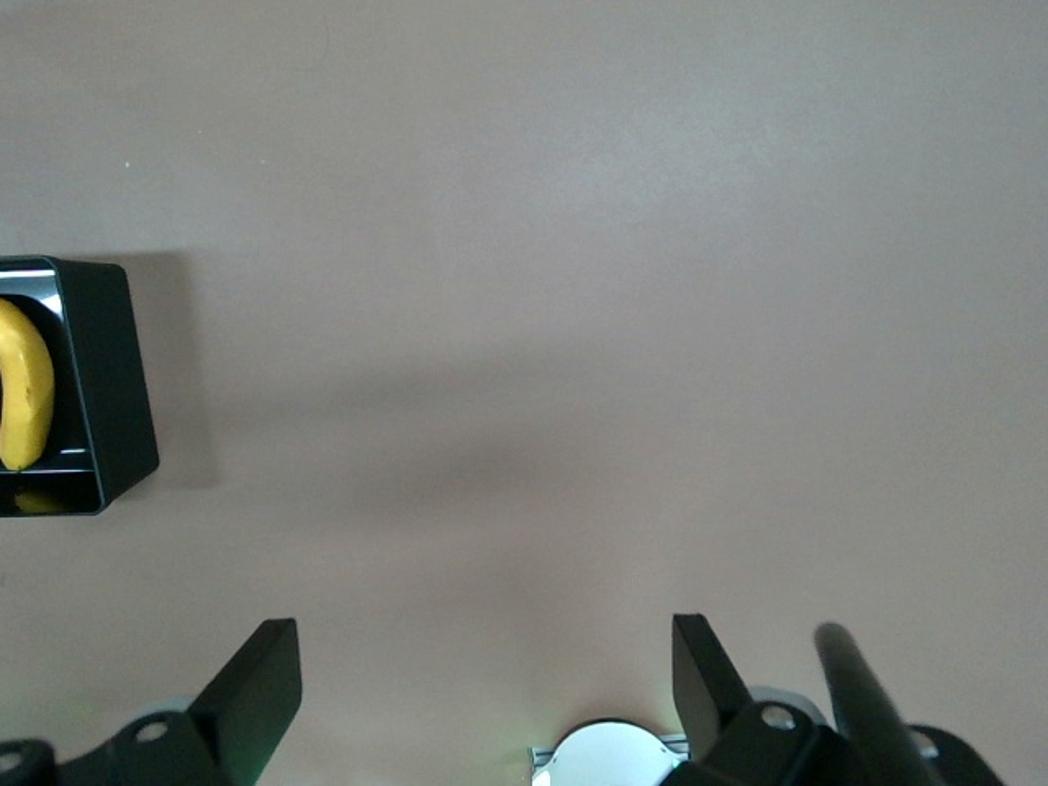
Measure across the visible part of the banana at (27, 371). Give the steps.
Physical size ~ 15.5 cm
Opposite edges: (27, 318), (27, 467)
Size in pixels = 467 - 318 = 149 px
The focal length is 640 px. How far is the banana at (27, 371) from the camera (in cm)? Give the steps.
Distance from the camera = focal length * physical size / size in pixels = 640 * 15.5 / 149 = 66.6 cm
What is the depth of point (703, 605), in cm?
69.3
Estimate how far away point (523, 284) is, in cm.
62.6
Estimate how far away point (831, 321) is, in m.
0.616
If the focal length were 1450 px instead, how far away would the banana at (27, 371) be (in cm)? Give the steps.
Distance from the camera = focal length * physical size / size in pixels = 1450 * 15.5 / 149 = 150.8 cm
